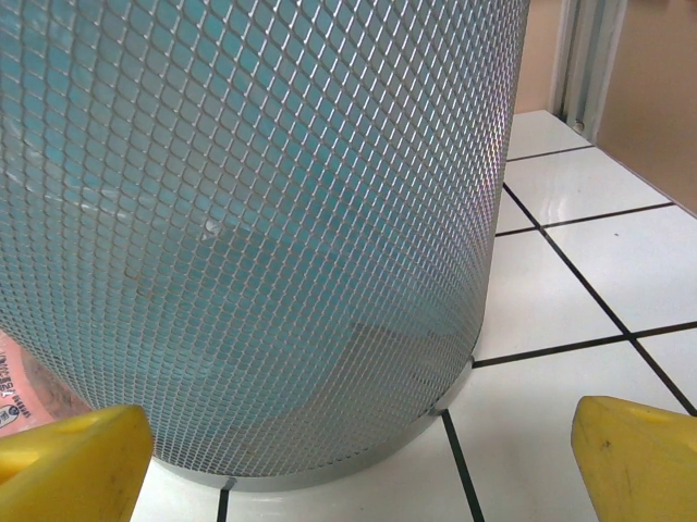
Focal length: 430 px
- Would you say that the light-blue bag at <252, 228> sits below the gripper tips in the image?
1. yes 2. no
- 2. no
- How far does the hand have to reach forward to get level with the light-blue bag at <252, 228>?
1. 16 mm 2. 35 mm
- 1. 16 mm
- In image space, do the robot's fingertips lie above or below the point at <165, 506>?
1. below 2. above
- 2. above
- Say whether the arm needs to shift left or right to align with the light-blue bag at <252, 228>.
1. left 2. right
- 1. left
